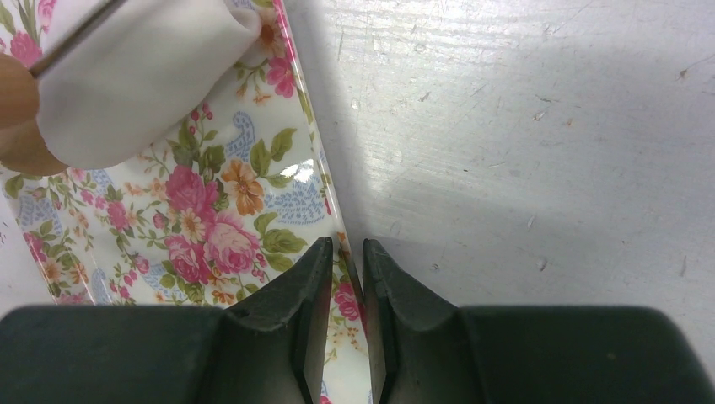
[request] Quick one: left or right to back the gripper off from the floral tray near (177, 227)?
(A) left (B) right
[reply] B
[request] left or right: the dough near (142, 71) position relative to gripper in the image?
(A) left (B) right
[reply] A
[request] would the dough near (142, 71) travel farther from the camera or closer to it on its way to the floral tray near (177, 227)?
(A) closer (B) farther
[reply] B
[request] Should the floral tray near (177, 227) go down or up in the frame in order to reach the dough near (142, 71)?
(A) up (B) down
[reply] A
